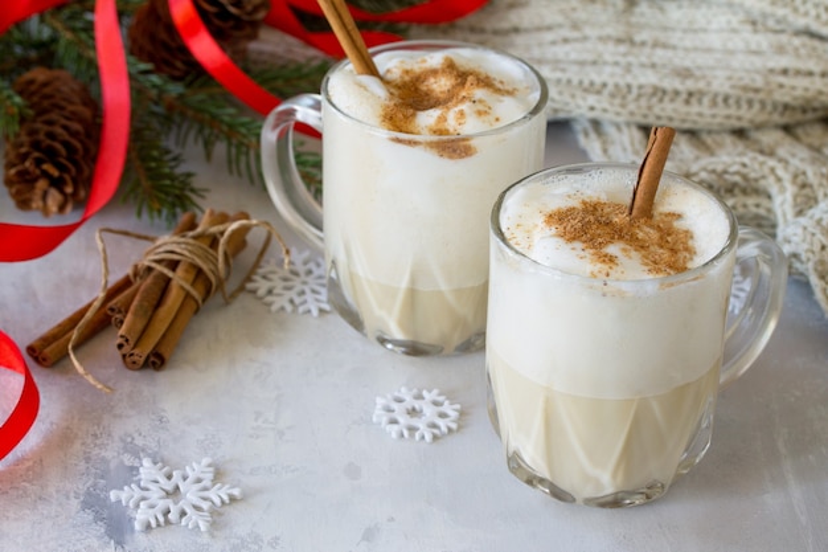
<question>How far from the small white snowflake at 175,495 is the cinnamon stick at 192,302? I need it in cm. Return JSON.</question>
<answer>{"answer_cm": 10.6}</answer>
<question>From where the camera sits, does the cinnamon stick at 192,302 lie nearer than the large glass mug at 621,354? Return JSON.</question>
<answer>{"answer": false}</answer>
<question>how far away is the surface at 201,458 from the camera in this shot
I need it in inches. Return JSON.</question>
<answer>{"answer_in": 23.8}</answer>
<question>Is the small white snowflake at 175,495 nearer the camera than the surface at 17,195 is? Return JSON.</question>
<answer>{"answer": true}</answer>
